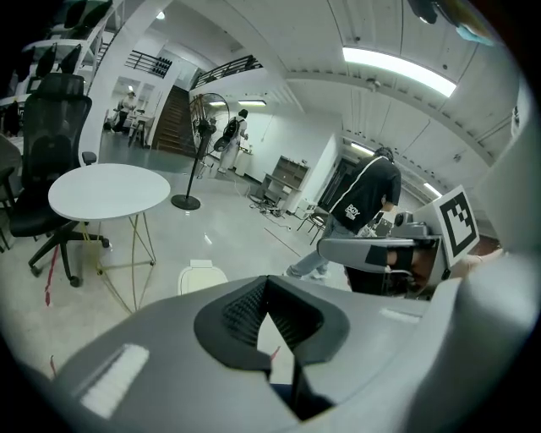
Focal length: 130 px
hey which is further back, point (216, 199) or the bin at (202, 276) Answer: point (216, 199)
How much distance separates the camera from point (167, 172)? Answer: 1.53 m
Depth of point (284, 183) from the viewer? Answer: 2.99 m
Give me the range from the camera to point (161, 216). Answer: 1.17 m
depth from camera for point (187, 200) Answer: 1.63 m
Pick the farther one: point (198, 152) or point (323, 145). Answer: point (323, 145)
